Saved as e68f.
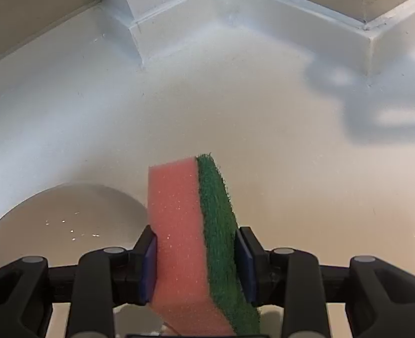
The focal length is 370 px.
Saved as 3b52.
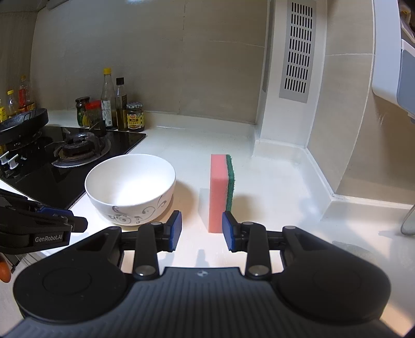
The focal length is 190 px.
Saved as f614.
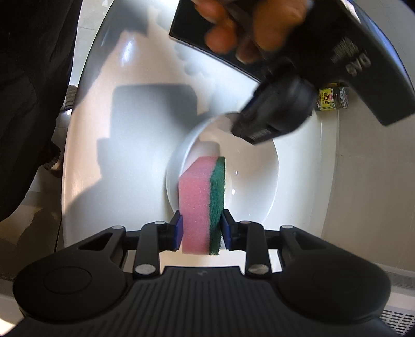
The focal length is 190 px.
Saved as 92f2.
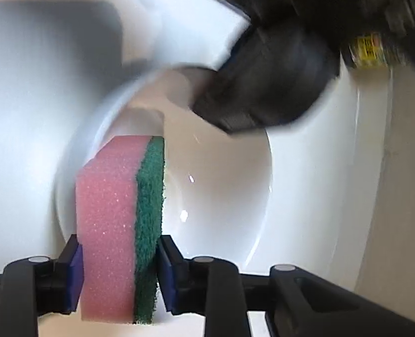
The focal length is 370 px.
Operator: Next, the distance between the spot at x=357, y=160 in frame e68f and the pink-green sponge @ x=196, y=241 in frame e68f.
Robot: 18.4 cm.
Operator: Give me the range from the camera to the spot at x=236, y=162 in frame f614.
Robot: 24.9 cm.
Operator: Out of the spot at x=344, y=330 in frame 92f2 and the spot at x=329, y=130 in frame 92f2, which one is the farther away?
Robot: The spot at x=329, y=130 in frame 92f2.
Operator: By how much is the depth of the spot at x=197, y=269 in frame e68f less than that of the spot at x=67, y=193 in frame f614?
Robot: 3.6 cm.
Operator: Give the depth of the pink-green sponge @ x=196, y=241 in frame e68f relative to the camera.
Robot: 12.0 cm.
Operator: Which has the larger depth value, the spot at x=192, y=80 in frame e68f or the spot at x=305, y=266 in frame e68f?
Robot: The spot at x=192, y=80 in frame e68f.
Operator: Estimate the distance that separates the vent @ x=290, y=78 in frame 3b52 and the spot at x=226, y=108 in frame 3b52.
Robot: 25.1 cm.
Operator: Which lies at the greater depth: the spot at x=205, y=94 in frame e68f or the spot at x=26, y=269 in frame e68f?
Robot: The spot at x=205, y=94 in frame e68f.
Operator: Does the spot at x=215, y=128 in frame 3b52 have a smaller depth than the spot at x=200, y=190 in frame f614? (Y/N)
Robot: N.
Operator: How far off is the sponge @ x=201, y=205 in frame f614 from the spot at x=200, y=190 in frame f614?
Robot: 0.9 cm.
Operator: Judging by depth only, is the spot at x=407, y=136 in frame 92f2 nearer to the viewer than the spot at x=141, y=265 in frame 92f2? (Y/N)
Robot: N.
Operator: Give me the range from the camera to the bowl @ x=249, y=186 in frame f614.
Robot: 25.0 cm.
